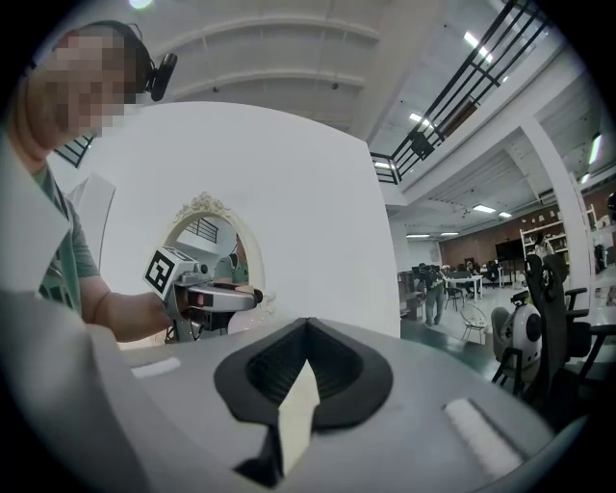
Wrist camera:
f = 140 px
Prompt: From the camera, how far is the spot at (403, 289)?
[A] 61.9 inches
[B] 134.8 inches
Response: B

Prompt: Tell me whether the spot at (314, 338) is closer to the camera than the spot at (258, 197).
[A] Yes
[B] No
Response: A

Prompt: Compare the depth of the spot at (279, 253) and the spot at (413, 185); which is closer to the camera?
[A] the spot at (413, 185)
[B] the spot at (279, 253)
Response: B

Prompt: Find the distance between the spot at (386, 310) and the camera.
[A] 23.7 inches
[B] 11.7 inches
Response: A

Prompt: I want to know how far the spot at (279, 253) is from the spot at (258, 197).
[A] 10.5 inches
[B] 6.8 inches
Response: A

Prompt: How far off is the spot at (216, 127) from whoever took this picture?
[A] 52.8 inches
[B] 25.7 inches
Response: B

